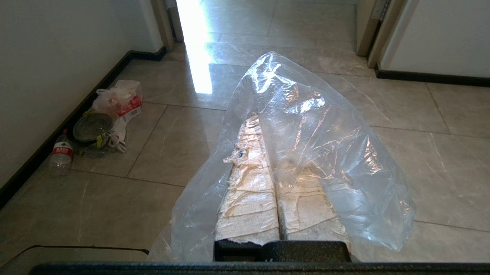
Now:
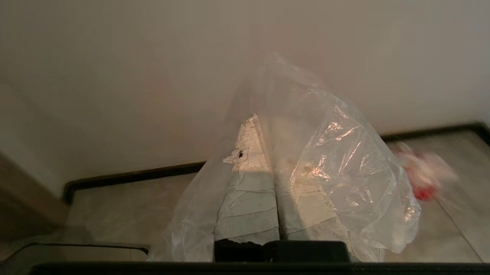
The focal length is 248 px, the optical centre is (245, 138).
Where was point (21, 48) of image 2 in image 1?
out of view
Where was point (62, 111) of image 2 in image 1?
out of view
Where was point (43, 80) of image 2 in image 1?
out of view
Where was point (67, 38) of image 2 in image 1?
out of view
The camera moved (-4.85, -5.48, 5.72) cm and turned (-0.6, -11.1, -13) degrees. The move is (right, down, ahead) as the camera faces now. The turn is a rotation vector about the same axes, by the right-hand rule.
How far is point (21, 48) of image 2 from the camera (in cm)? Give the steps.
Same point in image 1: out of view, so can't triangulate
Depth by eye ≈ 49.8 cm
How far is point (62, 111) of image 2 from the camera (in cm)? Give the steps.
Same point in image 1: out of view, so can't triangulate
Depth by eye ≈ 62.4 cm
